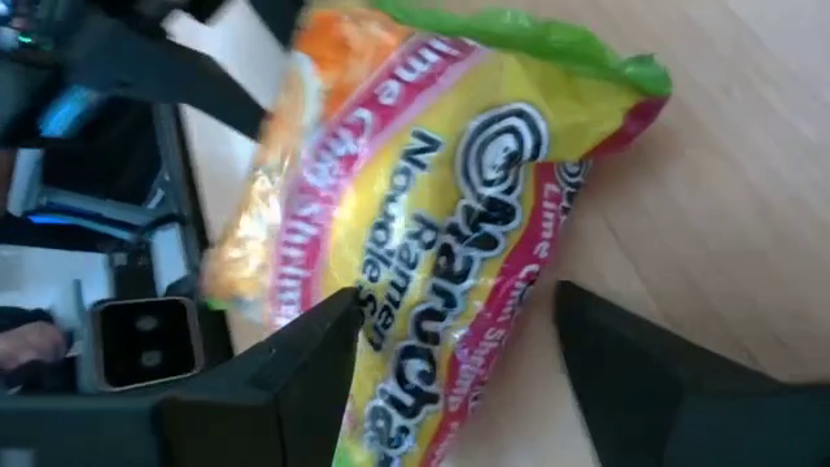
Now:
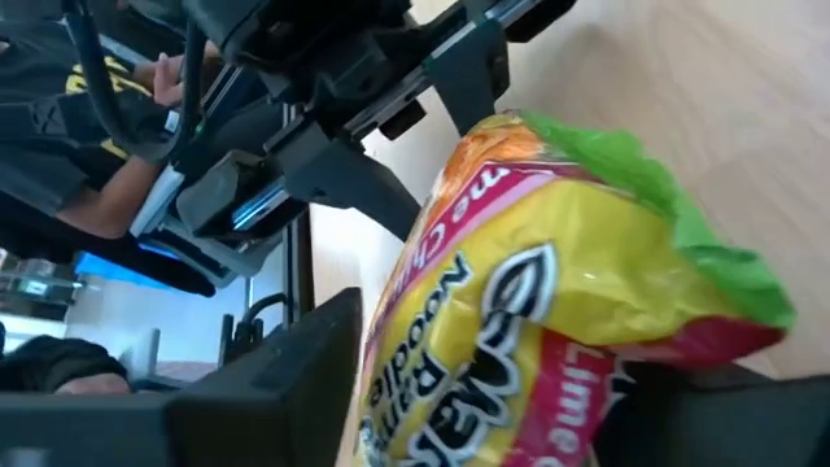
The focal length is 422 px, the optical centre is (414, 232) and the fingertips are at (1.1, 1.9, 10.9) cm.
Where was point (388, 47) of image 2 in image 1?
out of view
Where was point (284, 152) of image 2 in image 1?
[74, 43]
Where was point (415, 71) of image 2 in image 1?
out of view
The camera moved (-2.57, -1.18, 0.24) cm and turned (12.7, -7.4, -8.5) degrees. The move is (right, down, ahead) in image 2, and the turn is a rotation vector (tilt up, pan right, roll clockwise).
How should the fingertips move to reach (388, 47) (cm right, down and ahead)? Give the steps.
Match in image 1: out of view, so can't triangulate
Estimated depth: about 14.2 cm
Right of the camera = (x - centre x) * depth / focal length = (388 - 414) * 14.2 / 422 = -0.9 cm
Down from the camera = (y - centre y) * depth / focal length = (47 - 232) * 14.2 / 422 = -6.2 cm
From the fingertips = (right, down, depth) - fingertips = (-0.9, -6.2, 14.2) - (1.1, 1.9, 10.9) = (-2.0, -8.1, 3.3) cm
Would the fingertips close on that exact spot? no
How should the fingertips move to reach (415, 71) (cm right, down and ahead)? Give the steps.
Match in image 1: out of view, so can't triangulate
Estimated depth: about 14.9 cm
Right of the camera = (x - centre x) * depth / focal length = (415 - 414) * 14.9 / 422 = 0.0 cm
Down from the camera = (y - centre y) * depth / focal length = (71 - 232) * 14.9 / 422 = -5.7 cm
From the fingertips = (right, down, depth) - fingertips = (0.0, -5.7, 14.9) - (1.1, 1.9, 10.9) = (-1.1, -7.6, 4.0) cm
Would the fingertips close on that exact spot? no
